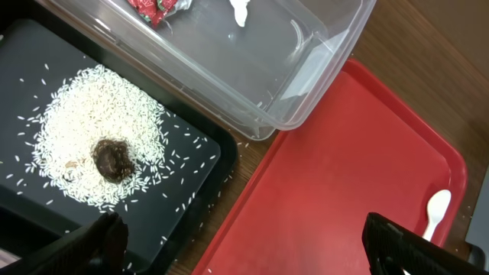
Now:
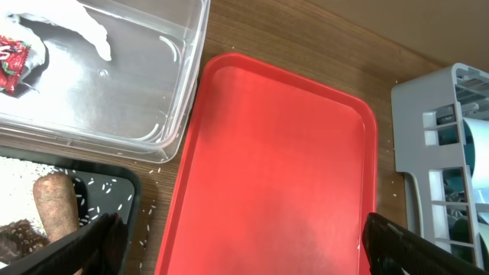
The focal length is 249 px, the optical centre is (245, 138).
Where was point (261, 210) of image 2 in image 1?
[322, 221]
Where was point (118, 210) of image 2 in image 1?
[200, 167]
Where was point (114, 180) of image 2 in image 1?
[205, 139]
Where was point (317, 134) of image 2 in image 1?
[400, 171]
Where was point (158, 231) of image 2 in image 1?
[226, 201]
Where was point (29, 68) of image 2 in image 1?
[176, 9]
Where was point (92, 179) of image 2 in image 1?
[187, 130]
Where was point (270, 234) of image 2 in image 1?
[321, 248]
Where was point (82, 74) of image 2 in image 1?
[214, 30]
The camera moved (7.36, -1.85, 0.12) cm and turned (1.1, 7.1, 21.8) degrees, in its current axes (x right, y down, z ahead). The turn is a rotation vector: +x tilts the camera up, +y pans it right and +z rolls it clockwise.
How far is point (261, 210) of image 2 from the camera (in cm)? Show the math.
In image 1: (322, 221)
Lens distortion: small
With the camera's turn undone = (322, 221) rotated by (-1.1, -7.1, -21.8) degrees = (315, 195)
Shift in x = 315 - 261 = 54 px
Pixels from centre = 315 - 245 = 70 px
Depth = (focal length * move right - pixels from centre * move ahead) / shift = (249 * 7.36 - 70 * 0.12) / 54 = (1832.64 - 8.4) / 54 = 1824.24 / 54 = 33.8 cm
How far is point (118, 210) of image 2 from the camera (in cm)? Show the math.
In image 1: (200, 167)
Lens distortion: small
With the camera's turn undone = (200, 167) rotated by (-1.1, -7.1, -21.8) degrees = (183, 194)
Shift in x = 183 - 118 = 65 px
Pixels from centre = 183 - 245 = -62 px
Depth = (focal length * move right - pixels from centre * move ahead) / shift = (249 * 7.36 - (-62) * 0.12) / 65 = (1832.64 - (-7.44)) / 65 = 1840.08 / 65 = 28.3 cm
